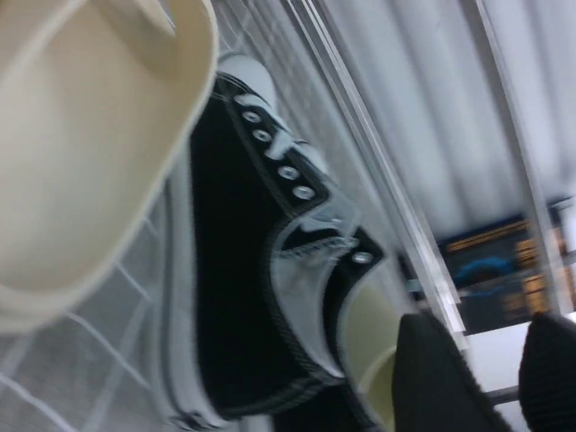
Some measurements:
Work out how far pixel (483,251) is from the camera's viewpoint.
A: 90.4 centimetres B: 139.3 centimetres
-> A
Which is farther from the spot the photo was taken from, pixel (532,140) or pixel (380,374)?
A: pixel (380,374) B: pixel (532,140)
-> B
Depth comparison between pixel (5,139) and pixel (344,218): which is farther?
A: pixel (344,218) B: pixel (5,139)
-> A
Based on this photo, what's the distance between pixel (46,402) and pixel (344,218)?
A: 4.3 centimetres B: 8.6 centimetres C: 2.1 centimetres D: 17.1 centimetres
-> D
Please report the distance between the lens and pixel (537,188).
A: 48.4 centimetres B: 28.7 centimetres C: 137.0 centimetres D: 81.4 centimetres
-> D
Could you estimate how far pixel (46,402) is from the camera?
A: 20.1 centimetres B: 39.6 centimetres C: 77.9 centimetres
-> A
